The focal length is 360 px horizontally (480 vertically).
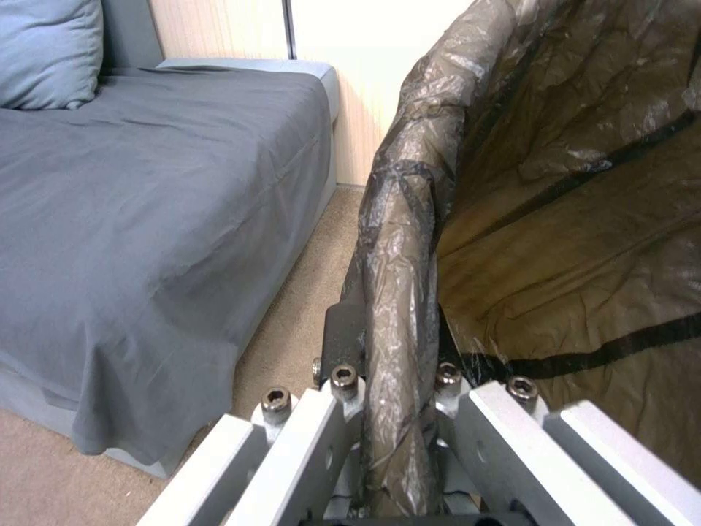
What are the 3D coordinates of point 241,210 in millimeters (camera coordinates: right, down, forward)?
(-165, -63, 542)

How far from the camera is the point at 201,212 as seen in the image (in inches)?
19.05

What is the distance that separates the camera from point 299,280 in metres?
0.856

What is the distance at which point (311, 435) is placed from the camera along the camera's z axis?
82mm

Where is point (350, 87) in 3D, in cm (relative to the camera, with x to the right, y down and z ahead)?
(0.2, -36.8, 98.0)

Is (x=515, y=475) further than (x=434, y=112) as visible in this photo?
No

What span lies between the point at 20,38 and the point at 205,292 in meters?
0.739

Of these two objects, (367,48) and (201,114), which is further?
(367,48)

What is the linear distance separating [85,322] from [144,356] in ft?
0.202

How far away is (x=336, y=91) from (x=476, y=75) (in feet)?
2.911

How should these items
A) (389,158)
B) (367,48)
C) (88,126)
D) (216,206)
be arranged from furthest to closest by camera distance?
(367,48) → (88,126) → (216,206) → (389,158)

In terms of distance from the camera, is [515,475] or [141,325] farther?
[141,325]

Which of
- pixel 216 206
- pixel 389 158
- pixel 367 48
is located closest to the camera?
pixel 389 158

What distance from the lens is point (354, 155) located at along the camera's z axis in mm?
1076

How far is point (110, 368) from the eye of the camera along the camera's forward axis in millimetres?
380

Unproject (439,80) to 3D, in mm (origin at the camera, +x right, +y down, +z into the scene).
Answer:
(33, -52, 134)

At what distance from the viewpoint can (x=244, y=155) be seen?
589 millimetres

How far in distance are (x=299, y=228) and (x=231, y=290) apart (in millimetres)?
248

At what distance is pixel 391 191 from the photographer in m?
0.119

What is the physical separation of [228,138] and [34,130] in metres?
0.418

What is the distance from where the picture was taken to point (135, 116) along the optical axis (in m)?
0.724

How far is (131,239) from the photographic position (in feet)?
1.419

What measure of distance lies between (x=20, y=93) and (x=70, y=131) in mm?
244
